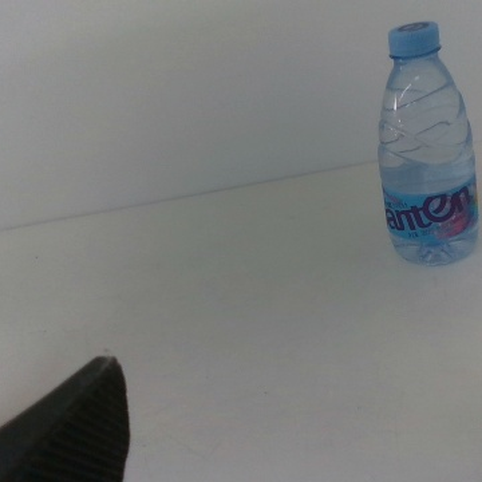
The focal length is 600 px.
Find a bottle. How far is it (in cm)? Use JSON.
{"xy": [426, 131], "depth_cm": 38.9}
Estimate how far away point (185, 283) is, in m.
0.49
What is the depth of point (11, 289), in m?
0.54
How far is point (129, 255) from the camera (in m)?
0.55
